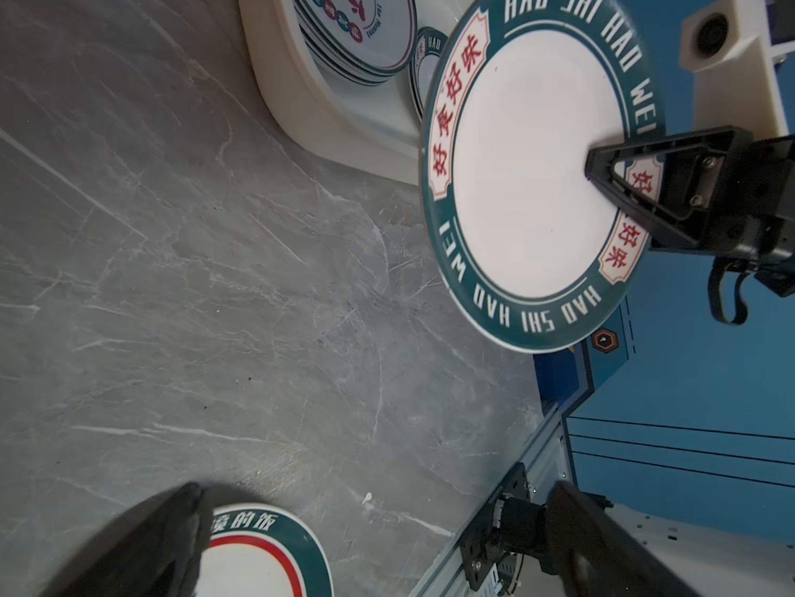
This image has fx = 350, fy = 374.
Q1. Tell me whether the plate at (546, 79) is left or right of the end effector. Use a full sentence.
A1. In the photo, the plate at (546, 79) is found to the right of the gripper.

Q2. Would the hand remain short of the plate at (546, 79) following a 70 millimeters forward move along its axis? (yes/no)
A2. Yes.

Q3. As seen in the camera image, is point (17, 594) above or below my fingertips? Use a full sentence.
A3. Point (17, 594) appears below the fingertips in the camera image.

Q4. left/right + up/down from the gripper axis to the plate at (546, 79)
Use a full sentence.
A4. To line the gripper up with the plate at (546, 79) in its own frame, it should move 93 millimeters right and 102 millimeters up.

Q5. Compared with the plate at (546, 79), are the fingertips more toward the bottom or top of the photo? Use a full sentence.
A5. The fingertips are closer to the bottom edge than the plate at (546, 79).

